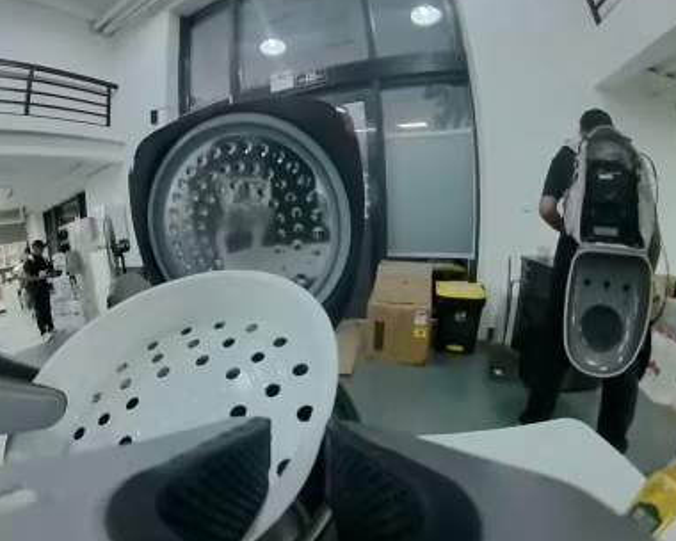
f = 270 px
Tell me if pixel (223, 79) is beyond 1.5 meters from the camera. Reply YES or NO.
YES

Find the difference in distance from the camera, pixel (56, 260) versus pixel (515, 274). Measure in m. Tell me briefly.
I'd say 1.81 meters.

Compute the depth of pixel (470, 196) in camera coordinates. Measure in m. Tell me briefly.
2.47 meters, roughly.

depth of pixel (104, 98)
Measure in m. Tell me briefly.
About 2.78 meters.

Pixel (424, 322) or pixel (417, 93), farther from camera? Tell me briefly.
My answer is pixel (417, 93).

